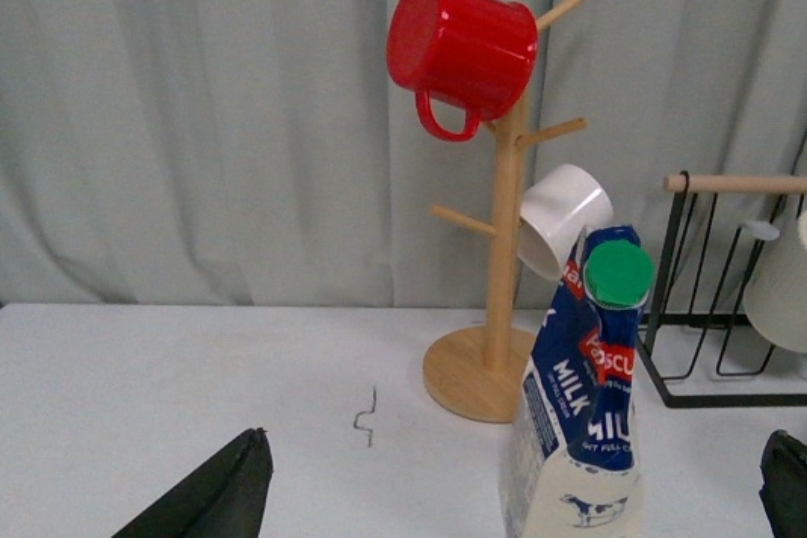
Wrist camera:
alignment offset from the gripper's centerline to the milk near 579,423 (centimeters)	right: 5.8, then down: 13.8
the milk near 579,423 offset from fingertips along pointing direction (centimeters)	16.2
